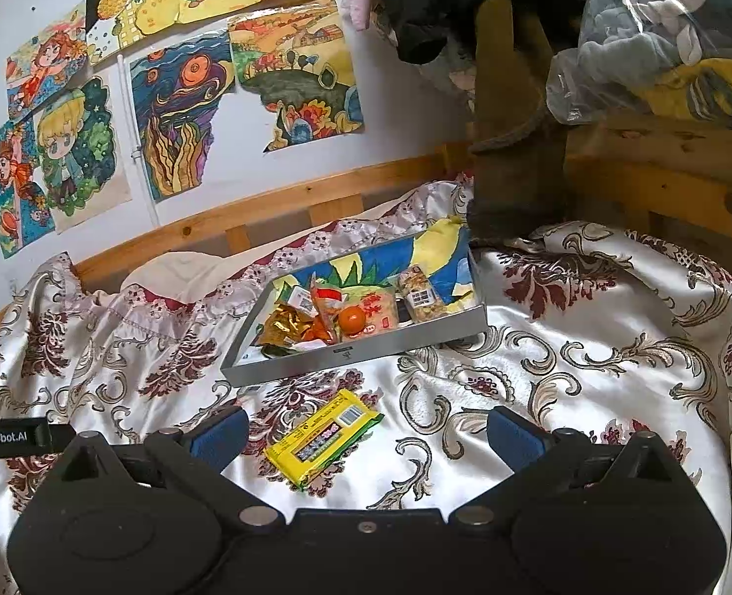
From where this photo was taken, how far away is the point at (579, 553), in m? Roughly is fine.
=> approx. 0.04 metres
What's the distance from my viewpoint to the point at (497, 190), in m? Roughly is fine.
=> approx. 0.44 metres
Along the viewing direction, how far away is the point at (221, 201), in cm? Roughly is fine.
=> approx. 80 centimetres
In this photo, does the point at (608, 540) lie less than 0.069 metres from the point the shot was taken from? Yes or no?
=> yes
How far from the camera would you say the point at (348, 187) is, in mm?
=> approx. 784 millimetres
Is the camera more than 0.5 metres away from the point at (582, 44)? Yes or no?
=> no
